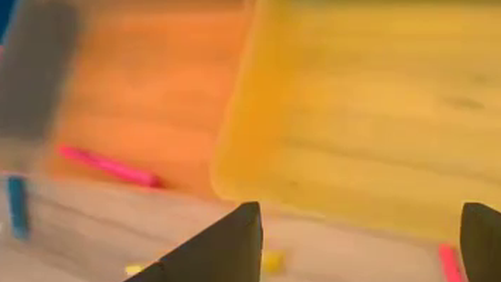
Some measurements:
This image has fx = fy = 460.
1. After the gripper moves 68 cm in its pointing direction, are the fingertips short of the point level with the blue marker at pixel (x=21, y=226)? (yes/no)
no
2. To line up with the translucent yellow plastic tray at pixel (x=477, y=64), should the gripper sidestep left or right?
right
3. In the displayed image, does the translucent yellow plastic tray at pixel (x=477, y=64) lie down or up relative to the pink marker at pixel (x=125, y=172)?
up
